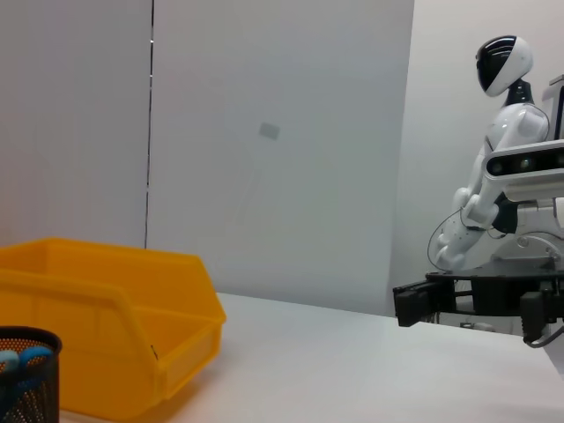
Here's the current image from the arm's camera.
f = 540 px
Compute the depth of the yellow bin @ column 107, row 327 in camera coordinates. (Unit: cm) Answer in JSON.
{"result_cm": 43.2}
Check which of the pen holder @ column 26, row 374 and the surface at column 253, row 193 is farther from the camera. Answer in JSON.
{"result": "surface at column 253, row 193"}
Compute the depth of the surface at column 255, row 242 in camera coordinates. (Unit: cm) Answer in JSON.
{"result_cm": 87.1}
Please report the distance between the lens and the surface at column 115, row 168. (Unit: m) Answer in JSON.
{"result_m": 0.863}
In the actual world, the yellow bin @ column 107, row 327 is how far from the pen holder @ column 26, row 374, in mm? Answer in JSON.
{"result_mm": 122}
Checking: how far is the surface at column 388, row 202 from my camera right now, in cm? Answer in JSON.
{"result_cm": 83.0}
